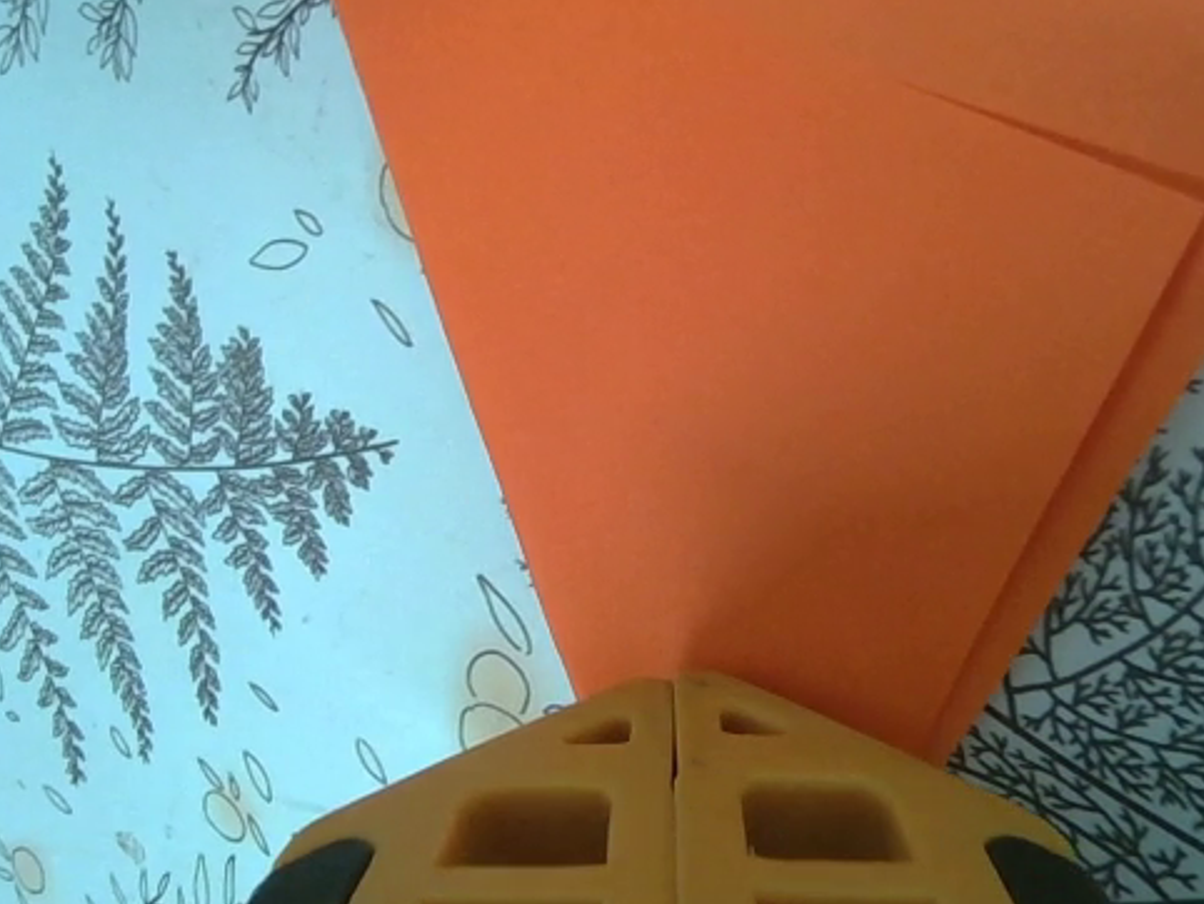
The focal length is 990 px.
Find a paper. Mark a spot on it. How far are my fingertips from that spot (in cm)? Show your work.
Where the fingertips would meet: pixel (678, 731), depth ≈ 9.4 cm
Paper: pixel (795, 323), depth ≈ 8.3 cm
Ahead = object depth - fingertip depth = 8.3 - 9.4 = -1.1 cm
Right of the fingertips ≈ 1.0 cm
Down from the fingertips ≈ -3.8 cm
Distance = sqrt(ahead^2 + right^2 + down^2) = sqrt((-1.1)^2 + 1.0^2 + (-3.8)^2) = 4.1 cm
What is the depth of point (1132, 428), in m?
0.07
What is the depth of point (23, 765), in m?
0.16
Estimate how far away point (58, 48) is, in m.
0.12
